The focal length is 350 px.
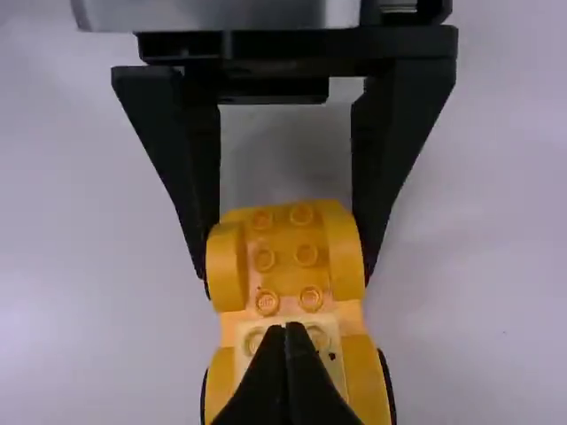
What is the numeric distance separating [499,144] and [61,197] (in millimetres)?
218

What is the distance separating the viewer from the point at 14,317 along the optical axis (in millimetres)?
154

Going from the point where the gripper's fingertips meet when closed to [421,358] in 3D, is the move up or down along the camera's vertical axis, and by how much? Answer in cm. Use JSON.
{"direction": "down", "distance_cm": 1.8}

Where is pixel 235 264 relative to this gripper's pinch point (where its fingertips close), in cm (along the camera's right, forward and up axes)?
(-1.7, 2.1, 1.9)

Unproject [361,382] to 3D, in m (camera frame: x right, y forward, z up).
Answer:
(0.022, 0.099, -0.048)

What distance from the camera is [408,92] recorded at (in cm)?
9.9

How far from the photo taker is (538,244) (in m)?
0.14

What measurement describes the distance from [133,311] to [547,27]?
0.844ft

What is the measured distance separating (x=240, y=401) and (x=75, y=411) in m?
0.12

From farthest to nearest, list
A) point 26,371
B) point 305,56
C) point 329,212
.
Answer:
point 26,371, point 329,212, point 305,56

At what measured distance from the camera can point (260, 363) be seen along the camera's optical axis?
0.07m

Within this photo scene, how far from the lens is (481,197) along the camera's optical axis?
153 mm

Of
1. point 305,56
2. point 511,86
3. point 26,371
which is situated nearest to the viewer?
point 305,56

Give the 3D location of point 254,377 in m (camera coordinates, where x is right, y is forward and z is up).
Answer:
(-0.006, 0.065, -0.030)

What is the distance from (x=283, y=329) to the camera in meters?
0.09

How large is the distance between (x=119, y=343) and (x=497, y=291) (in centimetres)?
15.5

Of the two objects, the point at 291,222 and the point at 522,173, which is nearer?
the point at 291,222

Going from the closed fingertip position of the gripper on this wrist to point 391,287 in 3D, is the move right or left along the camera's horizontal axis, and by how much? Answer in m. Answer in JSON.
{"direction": "right", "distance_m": 0.043}

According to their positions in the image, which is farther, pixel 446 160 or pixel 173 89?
pixel 446 160

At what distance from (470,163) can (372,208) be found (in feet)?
0.23

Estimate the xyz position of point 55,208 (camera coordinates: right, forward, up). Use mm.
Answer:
(-117, 176, 4)

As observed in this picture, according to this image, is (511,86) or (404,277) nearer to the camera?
(404,277)

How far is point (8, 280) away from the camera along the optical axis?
16.2 centimetres

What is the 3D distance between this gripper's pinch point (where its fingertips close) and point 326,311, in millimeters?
23

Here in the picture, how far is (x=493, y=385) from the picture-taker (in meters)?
0.12

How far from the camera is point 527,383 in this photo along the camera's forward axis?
0.12 meters

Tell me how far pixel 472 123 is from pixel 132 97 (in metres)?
0.15
